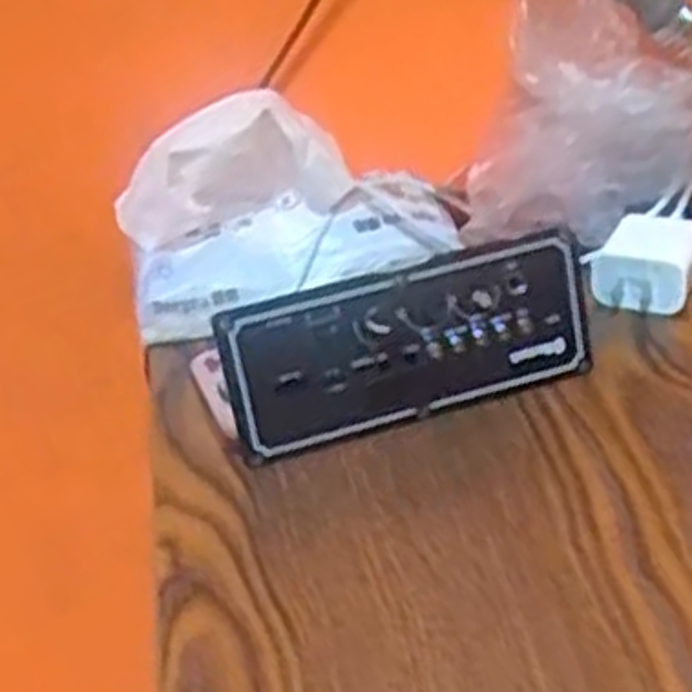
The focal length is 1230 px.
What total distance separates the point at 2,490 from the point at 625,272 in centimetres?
49.6

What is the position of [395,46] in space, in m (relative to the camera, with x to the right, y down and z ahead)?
(0.024, -0.146, 0.612)

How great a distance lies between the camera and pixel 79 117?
59.8cm

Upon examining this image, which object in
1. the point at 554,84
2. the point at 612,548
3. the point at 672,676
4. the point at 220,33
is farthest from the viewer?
the point at 220,33

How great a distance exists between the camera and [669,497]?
442 mm

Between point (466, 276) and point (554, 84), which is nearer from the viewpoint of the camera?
point (466, 276)

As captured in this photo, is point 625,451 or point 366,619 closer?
point 366,619

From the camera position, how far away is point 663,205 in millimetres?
580

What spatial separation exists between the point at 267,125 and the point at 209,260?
73 millimetres

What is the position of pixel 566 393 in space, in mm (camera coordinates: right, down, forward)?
(88, 19, 496)

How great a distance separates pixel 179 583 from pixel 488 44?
345mm

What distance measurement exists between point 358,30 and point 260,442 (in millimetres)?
219

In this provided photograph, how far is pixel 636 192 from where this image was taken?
0.573 m

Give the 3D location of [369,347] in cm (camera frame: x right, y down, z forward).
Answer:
(0.9, 0.1, 47.7)

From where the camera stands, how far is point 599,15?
0.567 meters

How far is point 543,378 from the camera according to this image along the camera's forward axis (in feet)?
1.639

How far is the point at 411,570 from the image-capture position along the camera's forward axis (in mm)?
426

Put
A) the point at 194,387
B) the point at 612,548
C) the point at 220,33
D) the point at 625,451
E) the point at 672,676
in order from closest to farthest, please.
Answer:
the point at 672,676 → the point at 612,548 → the point at 625,451 → the point at 194,387 → the point at 220,33

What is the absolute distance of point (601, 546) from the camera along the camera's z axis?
1.382ft

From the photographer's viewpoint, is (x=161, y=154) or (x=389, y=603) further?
(x=161, y=154)

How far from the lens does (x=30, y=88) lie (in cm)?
54.3

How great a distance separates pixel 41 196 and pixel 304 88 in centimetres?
15.1

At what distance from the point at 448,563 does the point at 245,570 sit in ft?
0.237
